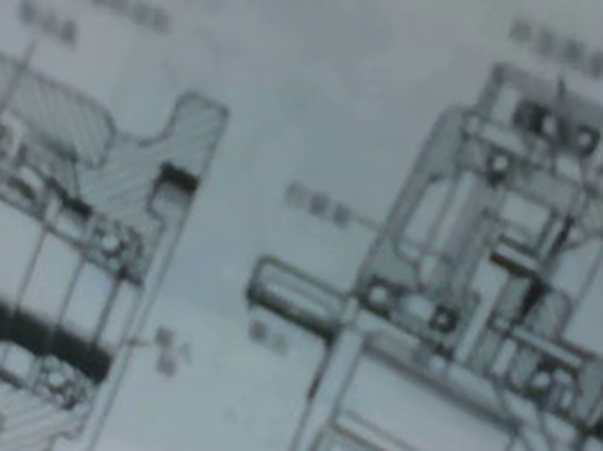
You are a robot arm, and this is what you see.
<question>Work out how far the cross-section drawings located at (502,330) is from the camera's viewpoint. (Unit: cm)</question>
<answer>14.1 cm.</answer>
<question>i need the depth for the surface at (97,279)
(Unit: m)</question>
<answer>0.158 m.</answer>
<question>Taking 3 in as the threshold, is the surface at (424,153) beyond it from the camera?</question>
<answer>Yes.</answer>
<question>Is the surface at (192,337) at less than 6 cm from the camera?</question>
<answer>No.</answer>
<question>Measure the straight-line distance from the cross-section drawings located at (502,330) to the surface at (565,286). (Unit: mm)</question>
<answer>8 mm.</answer>
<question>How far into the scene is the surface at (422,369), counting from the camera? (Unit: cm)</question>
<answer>14.4 cm.</answer>
